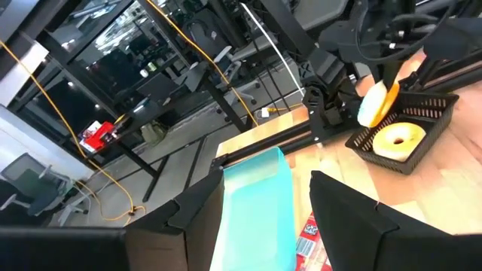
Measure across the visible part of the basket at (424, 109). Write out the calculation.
Real size ≈ 15.3 cm
Opposite edges: (374, 163), (428, 93)
Apparent size = √((428 − 374)² + (163 − 93)²) = 88 px
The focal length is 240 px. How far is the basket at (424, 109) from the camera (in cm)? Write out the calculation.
Depth = focal length × real size ÷ apparent size = 240 × 15.3 ÷ 88 = 41.7 cm
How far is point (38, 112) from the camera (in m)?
3.877
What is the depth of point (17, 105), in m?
3.681
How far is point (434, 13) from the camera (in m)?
0.579
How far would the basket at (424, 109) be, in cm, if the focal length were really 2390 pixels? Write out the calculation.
Depth = focal length × real size ÷ apparent size = 2390 × 15.3 ÷ 88 = 415.5 cm
